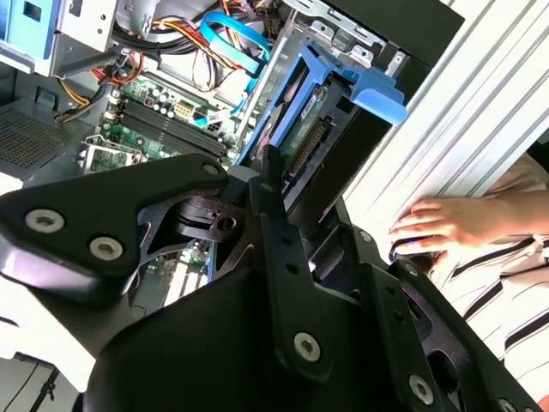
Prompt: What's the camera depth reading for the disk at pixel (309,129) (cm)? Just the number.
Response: 13.7

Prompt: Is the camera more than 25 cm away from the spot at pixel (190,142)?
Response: Yep

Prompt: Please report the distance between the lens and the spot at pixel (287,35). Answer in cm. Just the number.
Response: 25.6

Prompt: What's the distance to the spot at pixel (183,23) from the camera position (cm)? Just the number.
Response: 35.3

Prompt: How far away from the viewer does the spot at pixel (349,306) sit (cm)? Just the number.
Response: 9.0

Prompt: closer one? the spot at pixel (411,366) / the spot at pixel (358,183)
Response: spot at pixel (411,366)

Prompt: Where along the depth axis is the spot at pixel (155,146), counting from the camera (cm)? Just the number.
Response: 43.5

